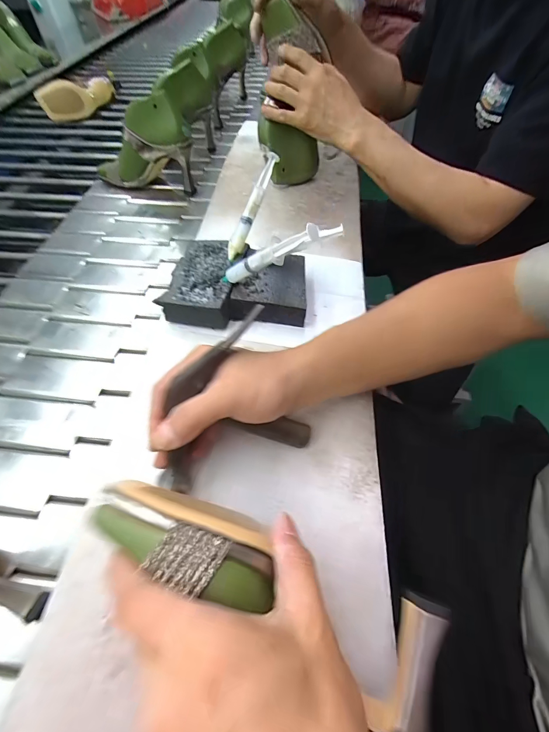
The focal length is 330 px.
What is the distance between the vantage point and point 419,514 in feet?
1.570

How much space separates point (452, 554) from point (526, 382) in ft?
0.971

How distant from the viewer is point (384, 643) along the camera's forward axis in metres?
0.230

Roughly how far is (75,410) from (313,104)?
1.778 feet

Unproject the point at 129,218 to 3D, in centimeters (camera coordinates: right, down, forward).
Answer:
(-27.8, -28.2, 64.6)

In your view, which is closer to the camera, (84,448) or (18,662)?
(18,662)

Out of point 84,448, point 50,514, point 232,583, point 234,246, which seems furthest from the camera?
point 234,246

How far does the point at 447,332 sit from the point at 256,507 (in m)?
0.231

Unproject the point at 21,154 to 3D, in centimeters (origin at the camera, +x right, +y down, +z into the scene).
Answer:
(-63.8, -53.3, 85.3)

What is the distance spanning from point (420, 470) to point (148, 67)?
6.032ft

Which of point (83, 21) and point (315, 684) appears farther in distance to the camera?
point (83, 21)

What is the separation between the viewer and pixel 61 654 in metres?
0.229

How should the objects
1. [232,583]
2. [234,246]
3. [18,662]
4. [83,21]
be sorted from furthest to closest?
[83,21] > [234,246] > [18,662] > [232,583]

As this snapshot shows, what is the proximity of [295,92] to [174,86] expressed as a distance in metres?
0.312

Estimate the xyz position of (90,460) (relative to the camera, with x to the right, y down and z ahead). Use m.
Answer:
(-0.201, 0.104, 0.368)

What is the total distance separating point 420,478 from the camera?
48.8 centimetres

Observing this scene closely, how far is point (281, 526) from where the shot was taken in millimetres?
198

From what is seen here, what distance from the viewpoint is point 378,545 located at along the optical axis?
27.0 cm

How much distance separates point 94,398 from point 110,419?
0.043 metres

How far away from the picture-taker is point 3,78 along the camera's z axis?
98.1cm

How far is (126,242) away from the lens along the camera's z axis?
0.602 m

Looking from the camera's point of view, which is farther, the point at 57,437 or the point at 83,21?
the point at 83,21

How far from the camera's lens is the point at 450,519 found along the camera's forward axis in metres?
0.463
